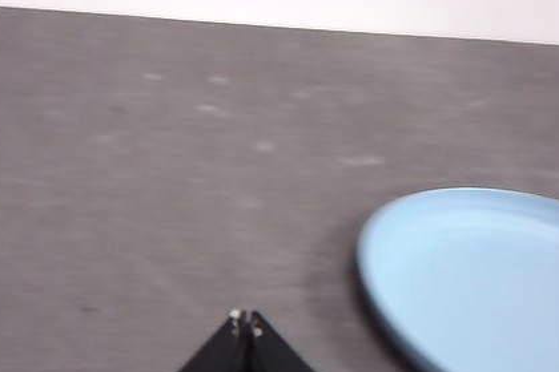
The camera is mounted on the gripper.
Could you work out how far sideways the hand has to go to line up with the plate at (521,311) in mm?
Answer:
153 mm right
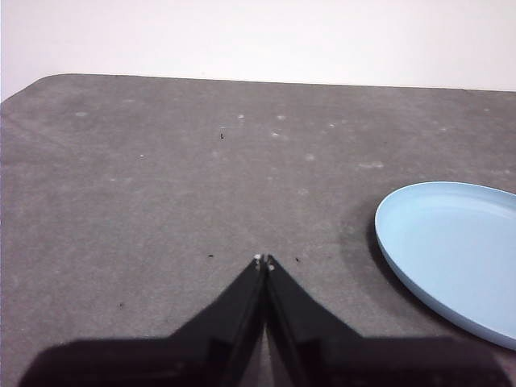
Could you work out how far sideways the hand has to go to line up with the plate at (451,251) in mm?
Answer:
168 mm right
